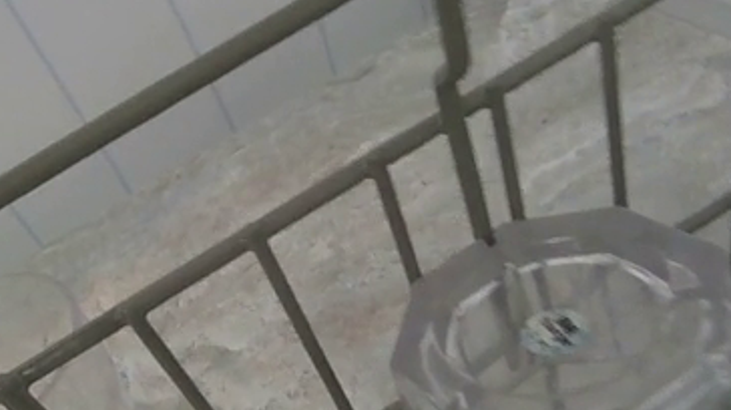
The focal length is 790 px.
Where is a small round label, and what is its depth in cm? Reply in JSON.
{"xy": [557, 330], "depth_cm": 15.3}
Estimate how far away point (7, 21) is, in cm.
45.1
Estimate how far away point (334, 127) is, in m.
0.452
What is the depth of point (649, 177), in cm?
34.4
